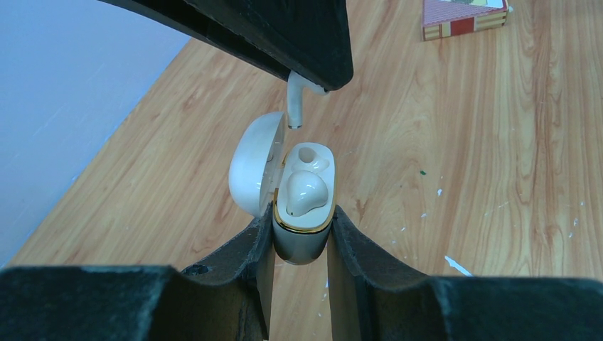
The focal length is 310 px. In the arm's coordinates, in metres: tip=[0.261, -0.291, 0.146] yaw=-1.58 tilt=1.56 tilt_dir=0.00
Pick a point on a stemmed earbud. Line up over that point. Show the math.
Stemmed earbud: at (295, 106)
Going straight down, the gripper lands at: (304, 209)
Gap right in the image ≈ 0.014 m, ignoring height (the point only appears left of the landing spot because of the viewpoint)
Gap up in the image ≈ 0.023 m
Image right, in the arm's axes = (cos(yaw), sin(yaw)) = (cos(-1.58), sin(-1.58)) = (-0.009, -1.000)
Image up, in the arm's axes = (-sin(yaw), cos(yaw)) = (1.000, -0.009)
Move = gap right × image right + gap up × image up = 0.014 × (-0.009, -1.000) + 0.023 × (1.000, -0.009) = (0.023, -0.014) m
Target = tip + move = (0.261, -0.291) + (0.023, -0.014) = (0.284, -0.305) m
Length of the move = √(0.023² + (-0.014)²) = 0.027 m
Lined up before the move (within 0.02 m)? 0.027 ≥ 0.02, so no
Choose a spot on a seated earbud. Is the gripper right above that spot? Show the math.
Seated earbud: at (306, 192)
Going straight down, the gripper lands at: (304, 209)
Gap right in the image ≈ 0.017 m
Gap up in the image ≈ -0.019 m, ignoring height (the point only appears above the landing spot because of the viewpoint)
Image right, in the arm's axes = (cos(yaw), sin(yaw)) = (cos(-1.58), sin(-1.58)) = (-0.009, -1.000)
Image up, in the arm's axes = (-sin(yaw), cos(yaw)) = (1.000, -0.009)
Move = gap right × image right + gap up × image up = 0.017 × (-0.009, -1.000) + (-0.019) × (1.000, -0.009) = (-0.019, -0.017) m
Target = tip + move = (0.261, -0.291) + (-0.019, -0.017) = (0.242, -0.308) m
Length of the move = √((-0.019)² + (-0.017)²) = 0.025 m
Lined up (within 0.02 m)? 0.025 ≥ 0.02, so no
